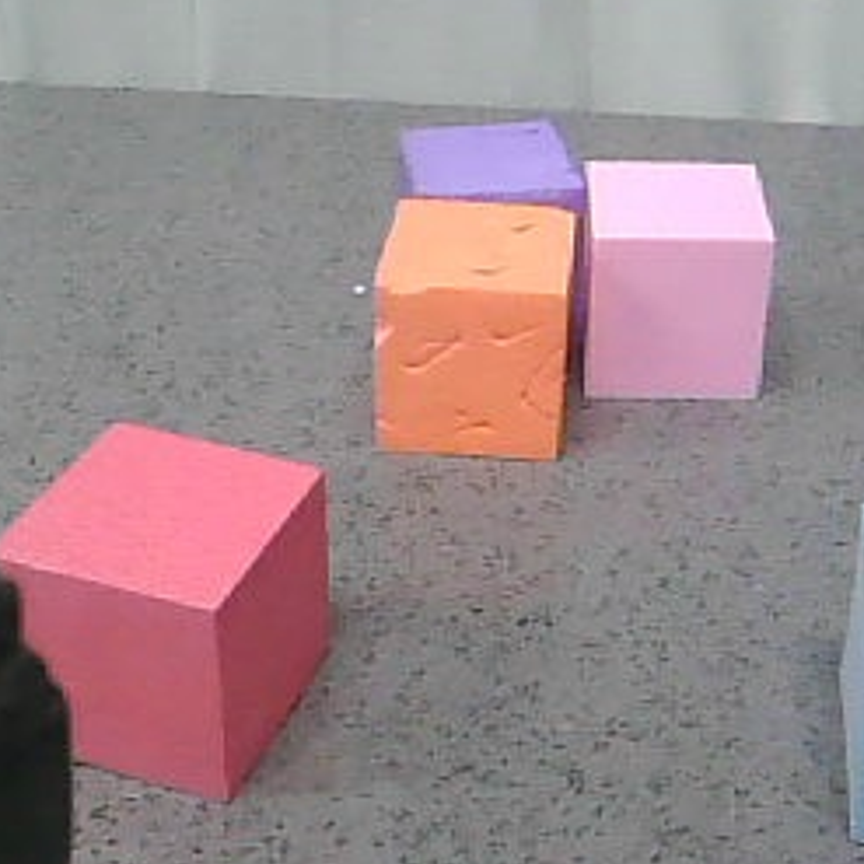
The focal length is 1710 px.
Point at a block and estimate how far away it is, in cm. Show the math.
Position in the image: (169, 561)
Endpoints: (117, 770), (199, 441)
Span in the image = √((199 - 117)² + (770 - 441)²) = 339 px
Actual span ≈ 8.3 cm
Depth = focal length · actual span / span in the image = 1710 · 8.3 / 339 = 41.9 cm
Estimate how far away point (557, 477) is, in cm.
54.6
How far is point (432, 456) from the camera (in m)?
0.553
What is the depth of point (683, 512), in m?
0.532
